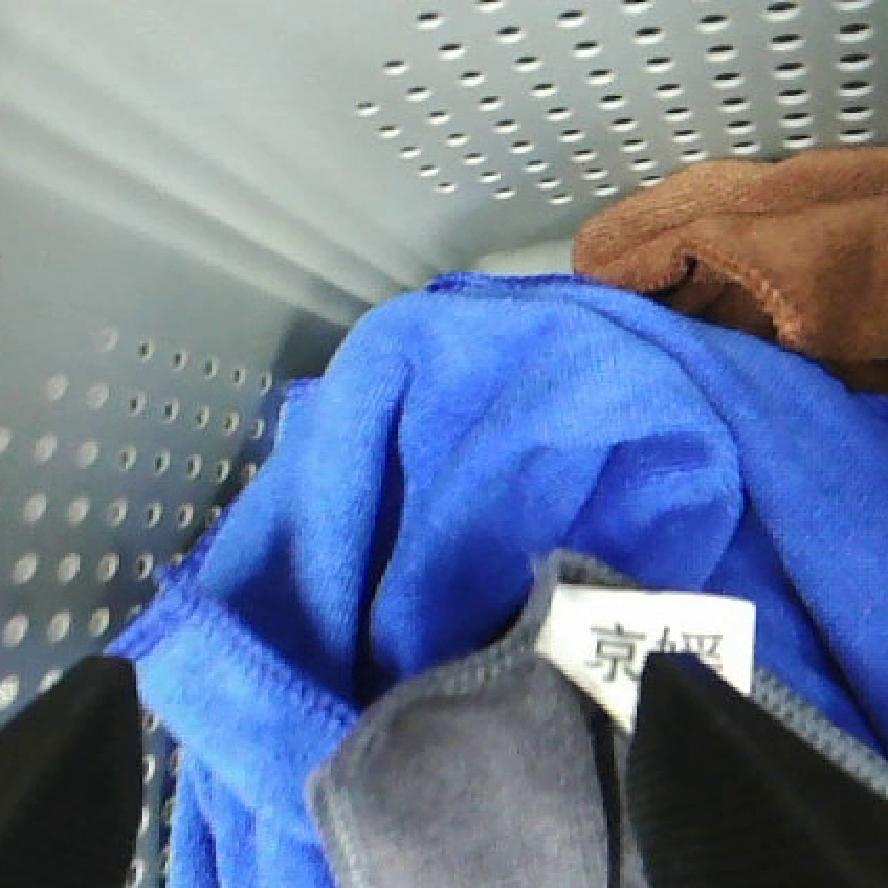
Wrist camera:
> Gripper needs to go left or right to reach the towel at (472, 838)?
right
> Along the gripper's forward direction, how far do the fingertips have left to the towel at (472, 838) (centimeters)? Round it.
3 cm
